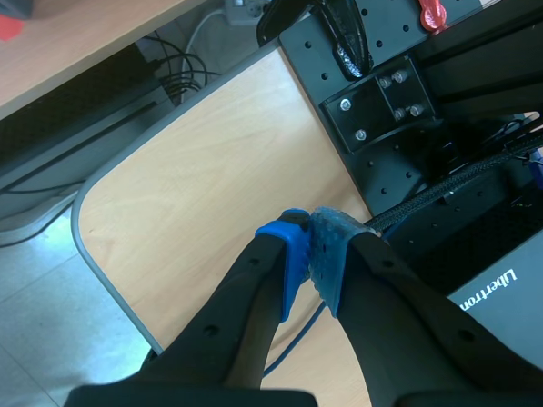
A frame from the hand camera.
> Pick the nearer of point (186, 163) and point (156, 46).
Point (186, 163)
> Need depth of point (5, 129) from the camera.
Around 44.2 centimetres
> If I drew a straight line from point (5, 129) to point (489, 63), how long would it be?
Around 51.1 centimetres
